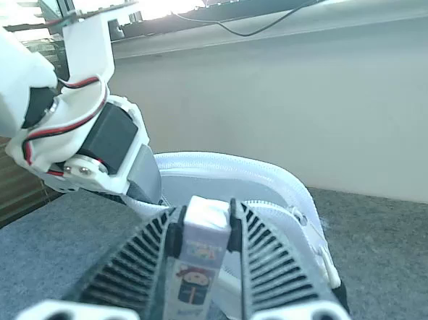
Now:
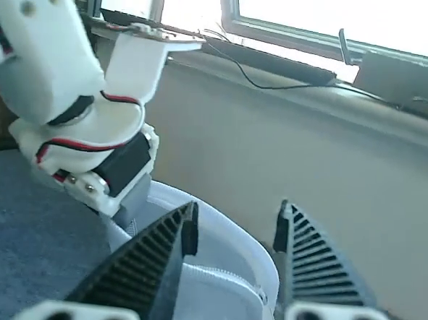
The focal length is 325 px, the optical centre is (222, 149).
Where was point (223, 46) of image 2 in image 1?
[200, 14]
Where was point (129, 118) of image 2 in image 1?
[94, 94]
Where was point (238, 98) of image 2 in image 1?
[236, 58]
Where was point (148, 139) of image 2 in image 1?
[127, 110]
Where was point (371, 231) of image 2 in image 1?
[422, 129]
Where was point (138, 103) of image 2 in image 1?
[99, 79]
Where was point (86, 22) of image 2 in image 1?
hidden
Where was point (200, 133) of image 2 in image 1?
[217, 108]
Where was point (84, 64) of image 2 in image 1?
[18, 58]
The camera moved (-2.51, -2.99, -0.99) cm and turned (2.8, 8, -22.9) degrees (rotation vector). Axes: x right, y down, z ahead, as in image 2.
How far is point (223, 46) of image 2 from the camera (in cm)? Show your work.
Match in image 1: (200, 14)
Lens distortion: small
Without the rotation = (200, 14) rotated by (-2.8, -8, 22.9) degrees = (207, 24)
Disparity in y = 24 - 46 = -22 px
Pixels from centre = 24 - 149 = -125 px
Depth = (focal length * move down - pixels from centre * move ahead) / disparity = (325 * (-2.99) - (-125) * (-0.99)) / (-22) = (-971.75 - 123.75) / (-22) = -1095.5 / (-22) = 49.8 cm
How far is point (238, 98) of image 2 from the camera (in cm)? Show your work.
Match in image 1: (236, 58)
Lens distortion: small
Without the rotation = (236, 58) rotated by (-2.8, -8, 22.9) degrees = (223, 78)
Disparity in y = 78 - 98 = -20 px
Pixels from centre = 78 - 149 = -71 px
Depth = (focal length * move down - pixels from centre * move ahead) / disparity = (325 * (-2.99) - (-71) * (-0.99)) / (-20) = (-971.75 - 70.29) / (-20) = -1042.04 / (-20) = 52.1 cm
